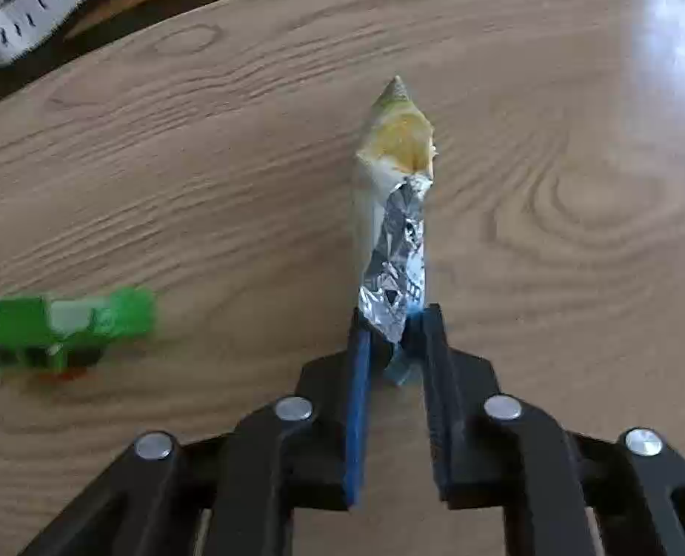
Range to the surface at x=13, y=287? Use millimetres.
161 millimetres
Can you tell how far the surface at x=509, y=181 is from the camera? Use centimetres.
15.0 centimetres
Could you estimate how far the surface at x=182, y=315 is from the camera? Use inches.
5.7 inches
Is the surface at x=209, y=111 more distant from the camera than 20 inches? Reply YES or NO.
NO
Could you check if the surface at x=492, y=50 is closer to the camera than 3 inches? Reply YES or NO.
NO
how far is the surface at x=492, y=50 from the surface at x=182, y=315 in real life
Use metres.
0.172 metres
